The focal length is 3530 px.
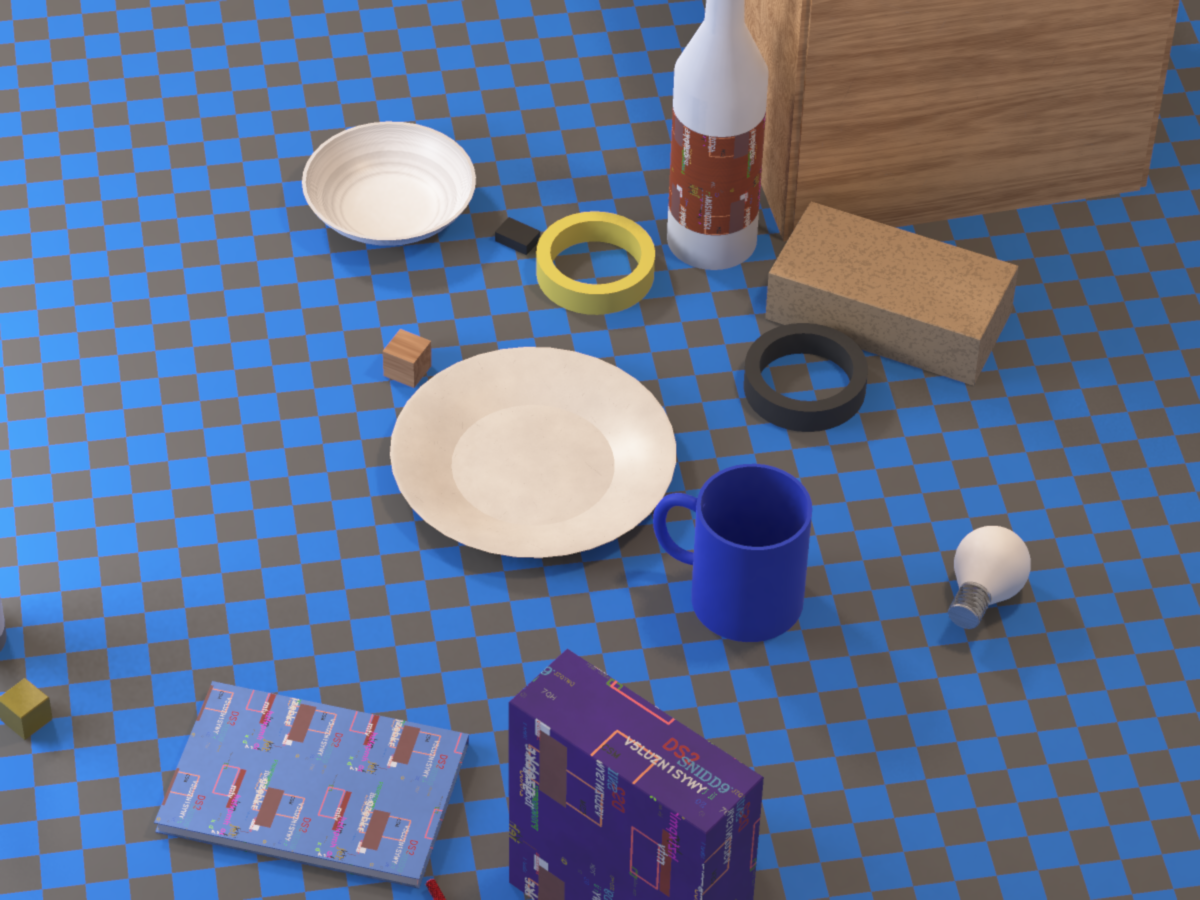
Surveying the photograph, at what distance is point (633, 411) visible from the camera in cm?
282.2

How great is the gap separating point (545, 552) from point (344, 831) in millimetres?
297

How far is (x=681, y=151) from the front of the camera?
287.6cm

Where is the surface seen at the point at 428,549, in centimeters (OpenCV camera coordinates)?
(-13.3, 7.7, 273.9)

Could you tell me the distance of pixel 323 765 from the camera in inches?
101.55

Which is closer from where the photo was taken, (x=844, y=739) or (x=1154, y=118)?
(x=844, y=739)

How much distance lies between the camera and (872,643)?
2683 millimetres

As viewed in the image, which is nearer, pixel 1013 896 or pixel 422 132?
pixel 1013 896

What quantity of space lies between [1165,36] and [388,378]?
698 mm

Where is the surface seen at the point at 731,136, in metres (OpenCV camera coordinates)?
(0.106, -0.253, 2.845)

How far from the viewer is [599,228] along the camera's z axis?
296.4cm

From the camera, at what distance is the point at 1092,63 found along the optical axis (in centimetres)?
290.6

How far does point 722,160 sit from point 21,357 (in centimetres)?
59.2

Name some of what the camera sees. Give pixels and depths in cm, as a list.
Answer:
- block (517,236): 296.2 cm
- cube (407,358): 283.8 cm

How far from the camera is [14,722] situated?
2599 millimetres

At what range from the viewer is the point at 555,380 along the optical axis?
9.343 ft

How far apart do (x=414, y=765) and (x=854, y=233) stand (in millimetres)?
628
